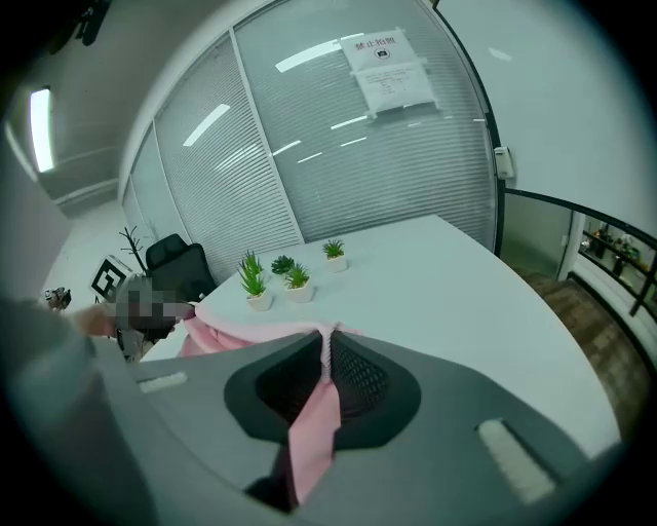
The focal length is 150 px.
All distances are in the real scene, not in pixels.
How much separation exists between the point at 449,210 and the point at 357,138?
1.820ft

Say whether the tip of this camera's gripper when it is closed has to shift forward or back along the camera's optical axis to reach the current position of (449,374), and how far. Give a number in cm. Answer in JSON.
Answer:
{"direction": "back", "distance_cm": 6.0}

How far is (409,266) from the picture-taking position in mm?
339

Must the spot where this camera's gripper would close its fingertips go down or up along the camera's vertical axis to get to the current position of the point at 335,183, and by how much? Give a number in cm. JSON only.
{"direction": "up", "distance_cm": 41.1}

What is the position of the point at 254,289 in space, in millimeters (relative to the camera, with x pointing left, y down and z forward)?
(186, 80, 359)

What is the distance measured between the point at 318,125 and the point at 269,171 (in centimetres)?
34.3

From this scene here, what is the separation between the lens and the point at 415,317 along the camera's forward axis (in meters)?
0.21

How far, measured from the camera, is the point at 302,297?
0.34 m

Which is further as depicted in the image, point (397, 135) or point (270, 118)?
point (270, 118)

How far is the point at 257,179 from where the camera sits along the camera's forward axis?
2.546 ft

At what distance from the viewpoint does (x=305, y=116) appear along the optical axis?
23.22 inches

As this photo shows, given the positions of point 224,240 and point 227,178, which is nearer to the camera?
point 227,178

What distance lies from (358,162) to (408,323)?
69.2 centimetres

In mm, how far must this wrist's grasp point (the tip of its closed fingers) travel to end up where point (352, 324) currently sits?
159

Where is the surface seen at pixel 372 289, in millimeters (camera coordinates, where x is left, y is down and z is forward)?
(-90, 67, 314)

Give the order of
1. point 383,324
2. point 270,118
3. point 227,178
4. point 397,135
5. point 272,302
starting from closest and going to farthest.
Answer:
point 383,324 → point 272,302 → point 397,135 → point 270,118 → point 227,178

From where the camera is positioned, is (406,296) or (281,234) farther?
(281,234)

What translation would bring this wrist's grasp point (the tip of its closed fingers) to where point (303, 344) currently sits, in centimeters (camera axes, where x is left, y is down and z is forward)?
(0.8, 0.0, -2.1)

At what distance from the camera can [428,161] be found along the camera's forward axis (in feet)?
1.87

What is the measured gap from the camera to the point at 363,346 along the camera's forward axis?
81mm

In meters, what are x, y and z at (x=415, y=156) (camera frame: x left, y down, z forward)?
(-0.388, -0.452, 0.575)

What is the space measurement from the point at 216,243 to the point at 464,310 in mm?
1432

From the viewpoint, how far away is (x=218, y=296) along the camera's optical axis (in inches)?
21.47

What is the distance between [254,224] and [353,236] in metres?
0.64

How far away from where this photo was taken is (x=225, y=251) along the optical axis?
1081mm

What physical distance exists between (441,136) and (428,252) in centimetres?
60.3

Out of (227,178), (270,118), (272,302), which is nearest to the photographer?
(272,302)
